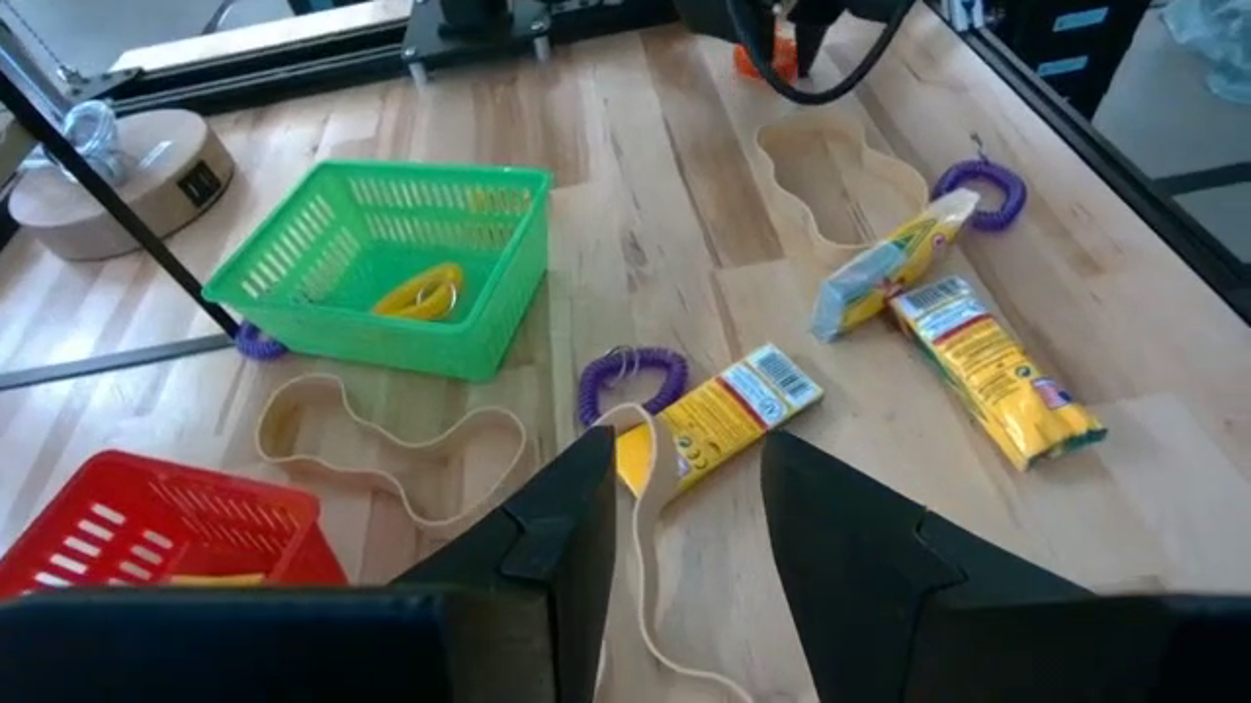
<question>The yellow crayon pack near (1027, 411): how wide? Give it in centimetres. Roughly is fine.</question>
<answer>Looks like 3 cm.</answer>
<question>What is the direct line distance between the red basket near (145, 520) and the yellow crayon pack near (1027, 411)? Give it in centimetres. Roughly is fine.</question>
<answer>My estimate is 37 cm.</answer>
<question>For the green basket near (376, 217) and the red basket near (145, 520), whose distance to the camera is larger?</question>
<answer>The green basket is the more distant one.</answer>
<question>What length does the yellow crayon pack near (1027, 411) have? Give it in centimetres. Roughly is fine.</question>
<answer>I make the yellow crayon pack near (1027, 411) about 9 cm.</answer>
